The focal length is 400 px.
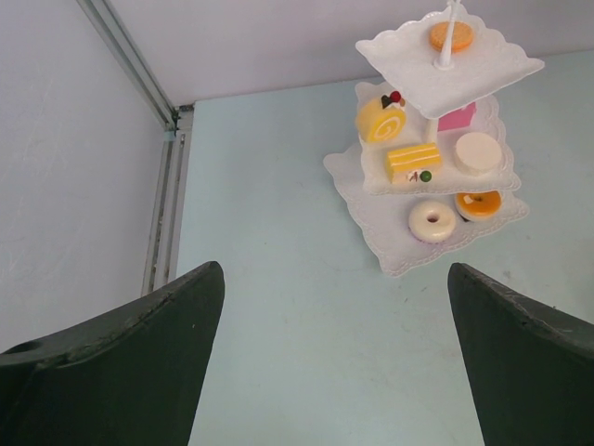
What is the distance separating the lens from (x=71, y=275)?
0.544 meters

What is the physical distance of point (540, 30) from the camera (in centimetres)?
68.7

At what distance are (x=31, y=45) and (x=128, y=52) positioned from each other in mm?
204

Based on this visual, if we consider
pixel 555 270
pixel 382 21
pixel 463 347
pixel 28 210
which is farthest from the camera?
pixel 382 21

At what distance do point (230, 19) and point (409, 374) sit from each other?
2.024ft

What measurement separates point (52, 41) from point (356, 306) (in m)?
0.538

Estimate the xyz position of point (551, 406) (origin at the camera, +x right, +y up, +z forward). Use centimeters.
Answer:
(5.1, -3.7, 7.5)

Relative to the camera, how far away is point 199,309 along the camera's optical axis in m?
0.127

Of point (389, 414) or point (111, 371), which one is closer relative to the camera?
point (111, 371)

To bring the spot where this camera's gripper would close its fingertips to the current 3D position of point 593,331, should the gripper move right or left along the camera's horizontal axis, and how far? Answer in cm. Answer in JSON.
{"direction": "right", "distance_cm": 5.1}

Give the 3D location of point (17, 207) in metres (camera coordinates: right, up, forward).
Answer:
(-0.307, 0.017, 0.472)

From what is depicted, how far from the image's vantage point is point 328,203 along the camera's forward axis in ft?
2.148

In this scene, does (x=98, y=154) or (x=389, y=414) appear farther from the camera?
(x=98, y=154)

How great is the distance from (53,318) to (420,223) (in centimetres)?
49.1

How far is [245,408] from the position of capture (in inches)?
20.95

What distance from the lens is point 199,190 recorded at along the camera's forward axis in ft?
2.348

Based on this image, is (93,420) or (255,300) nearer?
(93,420)

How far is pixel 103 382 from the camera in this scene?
0.076 meters

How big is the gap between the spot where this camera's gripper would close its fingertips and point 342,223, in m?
0.488

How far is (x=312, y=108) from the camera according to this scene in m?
0.760

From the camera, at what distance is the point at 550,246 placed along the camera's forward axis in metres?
0.553

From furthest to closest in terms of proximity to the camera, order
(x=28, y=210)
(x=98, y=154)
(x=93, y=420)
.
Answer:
(x=98, y=154) > (x=28, y=210) > (x=93, y=420)

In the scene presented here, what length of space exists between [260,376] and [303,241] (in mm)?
207

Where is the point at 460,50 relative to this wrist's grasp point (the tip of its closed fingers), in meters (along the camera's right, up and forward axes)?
(0.164, 0.205, 0.266)

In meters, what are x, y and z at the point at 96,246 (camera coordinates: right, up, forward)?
(-0.283, -0.034, 0.599)

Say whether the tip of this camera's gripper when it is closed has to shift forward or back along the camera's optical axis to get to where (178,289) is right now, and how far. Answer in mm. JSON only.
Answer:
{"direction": "back", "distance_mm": 33}

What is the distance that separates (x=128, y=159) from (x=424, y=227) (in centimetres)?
50.1
